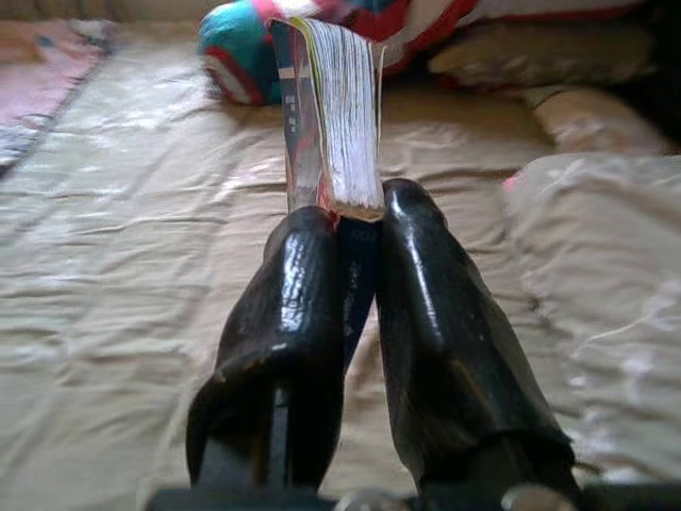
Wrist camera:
Question: Distance of the colourful book at pixel <325, 118> from the lens?
Answer: around 99 mm

Question: Taking pixel <128, 367> as the reference, how far behind it is pixel <149, 207> in depth?
Answer: around 207 mm

Question: How far off is pixel <524, 120> from whoever took this picture?
Answer: around 820 mm

